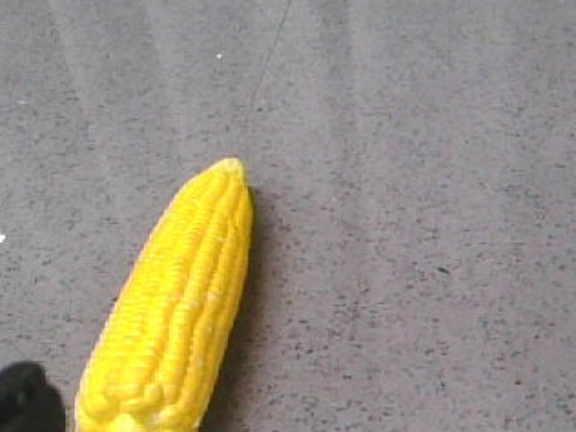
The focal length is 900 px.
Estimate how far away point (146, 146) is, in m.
0.536
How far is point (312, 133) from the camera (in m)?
0.533
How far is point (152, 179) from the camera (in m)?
0.506
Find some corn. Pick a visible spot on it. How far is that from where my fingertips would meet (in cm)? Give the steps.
Where the fingertips would meet: at (359, 420), depth ≈ 11.7 cm
Corn: at (150, 376), depth ≈ 32.0 cm
Ahead = object depth − fingertip depth = 32.0 − 11.7 = 20.3 cm
Right of the fingertips ≈ -6.9 cm
Down from the fingertips ≈ 4.0 cm
Distance = √(ahead² + right² + down²) = √(20.3² + (-6.9)² + 4.0²) = 21.8 cm
